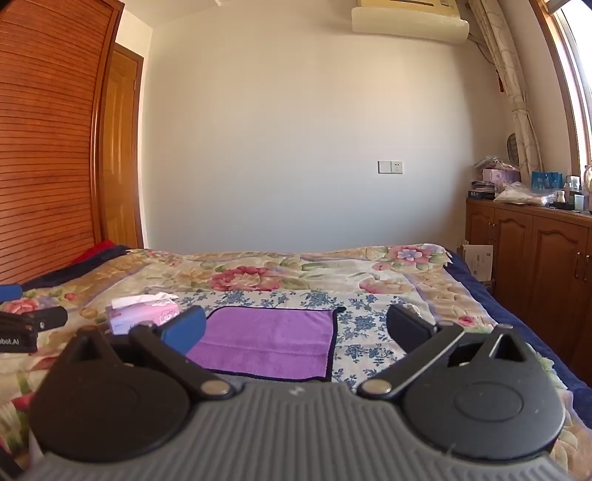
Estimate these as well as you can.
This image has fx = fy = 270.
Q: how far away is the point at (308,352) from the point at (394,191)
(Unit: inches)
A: 58.7in
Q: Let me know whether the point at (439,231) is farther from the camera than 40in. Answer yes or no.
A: Yes
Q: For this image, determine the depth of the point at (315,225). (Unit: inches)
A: 70.5in
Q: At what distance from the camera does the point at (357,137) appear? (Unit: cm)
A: 164.9cm
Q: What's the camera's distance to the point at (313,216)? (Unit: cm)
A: 178.1cm
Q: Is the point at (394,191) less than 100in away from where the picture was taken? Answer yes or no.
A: Yes
